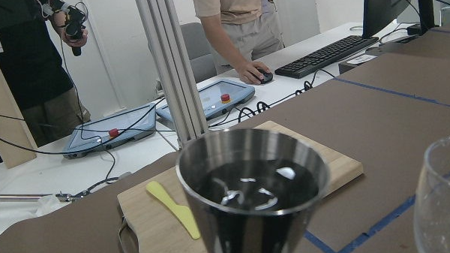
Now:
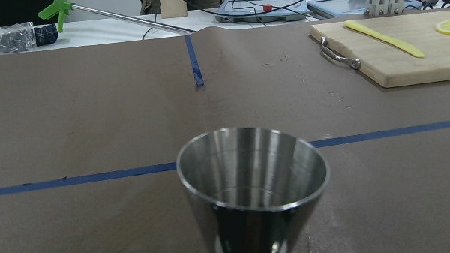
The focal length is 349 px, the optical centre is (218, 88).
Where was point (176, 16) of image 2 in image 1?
[24, 161]
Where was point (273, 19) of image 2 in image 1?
[122, 142]
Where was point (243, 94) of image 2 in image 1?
out of view
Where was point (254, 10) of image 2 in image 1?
[101, 139]
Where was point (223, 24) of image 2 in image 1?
[71, 162]
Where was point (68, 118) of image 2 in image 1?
out of view
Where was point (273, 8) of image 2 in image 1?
[120, 132]
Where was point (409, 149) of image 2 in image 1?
out of view
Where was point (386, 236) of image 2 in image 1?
out of view
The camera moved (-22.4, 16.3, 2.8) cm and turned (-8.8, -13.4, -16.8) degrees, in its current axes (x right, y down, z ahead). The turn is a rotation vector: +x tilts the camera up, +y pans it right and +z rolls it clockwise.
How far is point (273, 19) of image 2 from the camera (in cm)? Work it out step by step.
Same point in image 1: (122, 142)
Lens distortion: small
With the camera's turn undone = (122, 142) rotated by (8.8, 13.4, 16.8) degrees = (202, 70)
Disparity in x = 202 - 273 = -71 px
Pixels from centre = 202 - 218 = -16 px
Depth = (focal length · move right - pixels from centre · move ahead) / disparity = (349 · (-22.4) - (-16) · 2.8) / (-71) = (-7817.6 - (-44.8)) / (-71) = -7772.8 / (-71) = 109.5 cm
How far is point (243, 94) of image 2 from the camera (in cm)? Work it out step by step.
Same point in image 1: out of view, so can't triangulate
Depth ≈ 42.6 cm
